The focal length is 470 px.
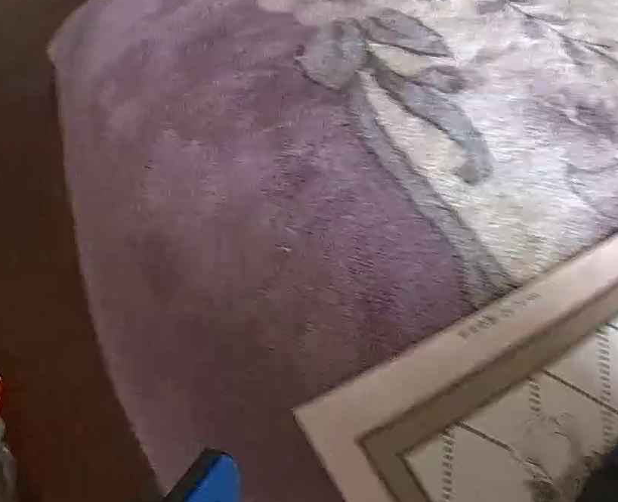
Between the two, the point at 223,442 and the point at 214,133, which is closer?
the point at 223,442

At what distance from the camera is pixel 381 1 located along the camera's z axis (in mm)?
447

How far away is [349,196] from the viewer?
340 mm

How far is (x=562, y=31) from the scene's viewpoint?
0.443 metres

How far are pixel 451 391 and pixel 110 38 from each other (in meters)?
0.475

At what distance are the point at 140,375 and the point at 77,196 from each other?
16.4cm

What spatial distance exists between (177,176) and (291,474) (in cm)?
23.2

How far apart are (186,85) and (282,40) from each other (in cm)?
9.9

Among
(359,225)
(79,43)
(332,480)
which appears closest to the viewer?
(332,480)

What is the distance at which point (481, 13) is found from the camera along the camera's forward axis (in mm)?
447

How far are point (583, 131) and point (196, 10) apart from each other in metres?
0.413

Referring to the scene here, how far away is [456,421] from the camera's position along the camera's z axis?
0.266m

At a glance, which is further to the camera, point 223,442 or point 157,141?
point 157,141

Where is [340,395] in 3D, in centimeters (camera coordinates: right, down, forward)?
(1.8, 8.9, 27.6)

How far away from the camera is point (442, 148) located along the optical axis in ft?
1.179

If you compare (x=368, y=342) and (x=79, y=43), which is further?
(x=79, y=43)

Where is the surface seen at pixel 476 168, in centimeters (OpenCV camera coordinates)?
(13.0, -6.8, 35.0)

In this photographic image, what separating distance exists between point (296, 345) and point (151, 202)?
161 mm

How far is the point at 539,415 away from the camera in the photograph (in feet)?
0.861

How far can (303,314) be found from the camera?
302mm

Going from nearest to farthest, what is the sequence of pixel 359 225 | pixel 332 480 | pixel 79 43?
pixel 332 480 → pixel 359 225 → pixel 79 43

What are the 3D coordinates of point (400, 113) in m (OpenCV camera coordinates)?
(0.071, -0.117, 0.376)

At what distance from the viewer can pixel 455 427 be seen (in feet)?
0.865
